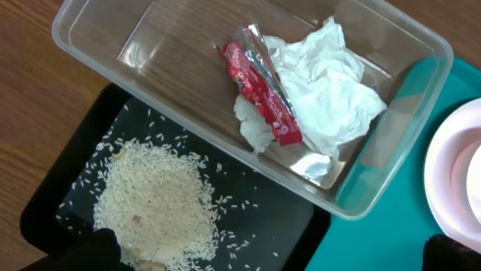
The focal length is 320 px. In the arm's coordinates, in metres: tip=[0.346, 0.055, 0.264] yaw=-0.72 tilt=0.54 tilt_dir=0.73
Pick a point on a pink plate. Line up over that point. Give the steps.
Pink plate: pixel (441, 168)
Spot straight below the gripper: (254, 182)
Error right in the image ≈ 0.214 m
Error up in the image ≈ 0.019 m
Image right, in the arm's axes = (cos(yaw), sin(yaw)) = (cos(-0.72), sin(-0.72)) = (0.752, -0.659)
Image up, in the arm's axes = (-sin(yaw), cos(yaw)) = (0.659, 0.752)
Move = error right * image right + error up * image up = 0.214 * (0.752, -0.659) + 0.019 * (0.659, 0.752) = (0.173, -0.127) m
New position = tip + move = (0.346, 0.055) + (0.173, -0.127) = (0.519, -0.072) m
Length of the move = sqrt(0.173^2 + (-0.127)^2) = 0.215 m
Already lined up (within 0.02 m)? 0.215 >= 0.02, so no
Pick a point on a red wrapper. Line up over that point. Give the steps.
Red wrapper: pixel (262, 84)
Spot straight below the gripper: (254, 182)
Error right in the image ≈ 0.005 m
Error up in the image ≈ 0.102 m
Image right, in the arm's axes = (cos(yaw), sin(yaw)) = (cos(-0.72), sin(-0.72)) = (0.752, -0.659)
Image up, in the arm's axes = (-sin(yaw), cos(yaw)) = (0.659, 0.752)
Move = error right * image right + error up * image up = 0.005 * (0.752, -0.659) + 0.102 * (0.659, 0.752) = (0.071, 0.073) m
New position = tip + move = (0.346, 0.055) + (0.071, 0.073) = (0.417, 0.128) m
Length of the move = sqrt(0.071^2 + 0.073^2) = 0.102 m
Already lined up (within 0.02 m)? 0.102 >= 0.02, so no
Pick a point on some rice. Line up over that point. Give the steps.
Rice: pixel (159, 207)
Spot straight below the gripper: (254, 182)
Error right in the image ≈ -0.105 m
Error up in the image ≈ -0.029 m
Image right, in the arm's axes = (cos(yaw), sin(yaw)) = (cos(-0.72), sin(-0.72)) = (0.752, -0.659)
Image up, in the arm's axes = (-sin(yaw), cos(yaw)) = (0.659, 0.752)
Move = error right * image right + error up * image up = -0.105 * (0.752, -0.659) + (-0.029) * (0.659, 0.752) = (-0.098, 0.047) m
New position = tip + move = (0.346, 0.055) + (-0.098, 0.047) = (0.248, 0.102) m
Length of the move = sqrt((-0.098)^2 + 0.047^2) = 0.109 m
Already lined up (within 0.02 m)? 0.109 >= 0.02, so no
